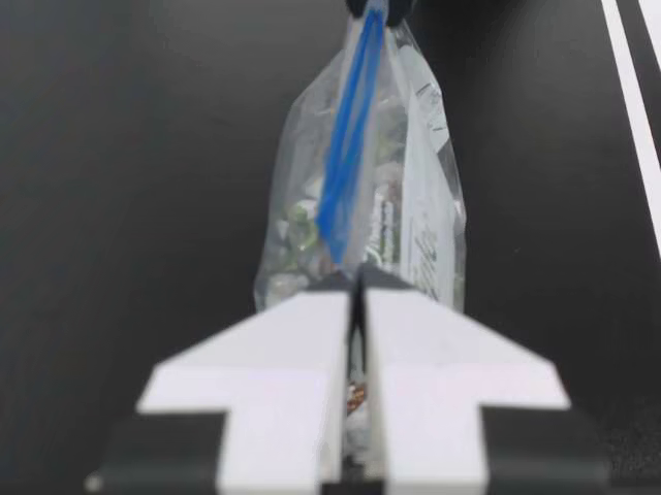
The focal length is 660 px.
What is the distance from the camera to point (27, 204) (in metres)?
0.33

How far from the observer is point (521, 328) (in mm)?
289

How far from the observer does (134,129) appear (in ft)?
1.20

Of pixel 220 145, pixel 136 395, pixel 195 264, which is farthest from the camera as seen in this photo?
pixel 220 145

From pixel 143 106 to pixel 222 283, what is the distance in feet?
0.46

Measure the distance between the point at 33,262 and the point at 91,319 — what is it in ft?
0.15

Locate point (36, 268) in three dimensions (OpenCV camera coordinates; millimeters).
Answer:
(-144, 11, 302)

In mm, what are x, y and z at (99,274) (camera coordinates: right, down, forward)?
(-115, 14, 301)

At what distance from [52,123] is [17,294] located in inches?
4.66

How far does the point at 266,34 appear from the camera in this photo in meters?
0.43

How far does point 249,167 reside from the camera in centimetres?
34.9

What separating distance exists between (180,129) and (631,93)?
0.886 ft

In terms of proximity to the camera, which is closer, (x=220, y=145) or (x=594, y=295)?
(x=594, y=295)

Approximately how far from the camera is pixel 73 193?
1.093 feet

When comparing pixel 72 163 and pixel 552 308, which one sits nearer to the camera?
pixel 552 308

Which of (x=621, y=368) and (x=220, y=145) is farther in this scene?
(x=220, y=145)

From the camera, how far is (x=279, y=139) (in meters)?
0.36

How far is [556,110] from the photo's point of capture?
1.273ft

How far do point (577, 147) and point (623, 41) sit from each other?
4.81 inches

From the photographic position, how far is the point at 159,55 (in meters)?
0.41

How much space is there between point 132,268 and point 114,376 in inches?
2.21

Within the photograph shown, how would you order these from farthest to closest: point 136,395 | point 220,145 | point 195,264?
point 220,145
point 195,264
point 136,395

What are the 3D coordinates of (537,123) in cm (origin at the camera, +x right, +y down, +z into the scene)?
(10.8, -7.0, 38.0)
